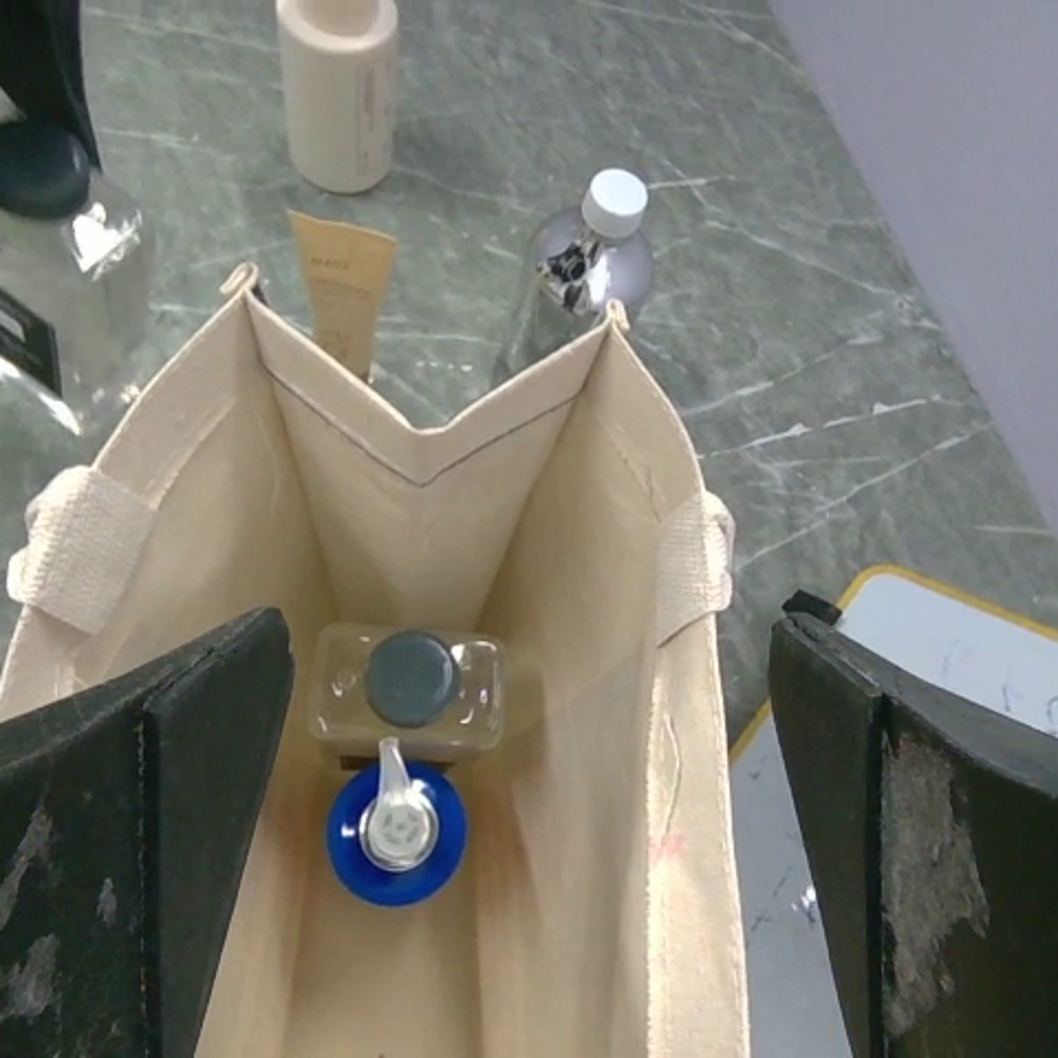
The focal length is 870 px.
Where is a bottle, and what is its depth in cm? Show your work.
Location: (587, 254)
Opposite edges: (524, 267), (643, 301)
Apparent size = √((643 − 524)² + (301 − 267)²) = 124 px
Actual size ≈ 7.1 cm
Depth = focal length × actual size ÷ apparent size = 870 × 7.1 ÷ 124 = 49.8 cm
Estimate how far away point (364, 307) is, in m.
0.473
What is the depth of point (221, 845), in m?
0.116
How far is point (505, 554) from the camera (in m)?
0.354
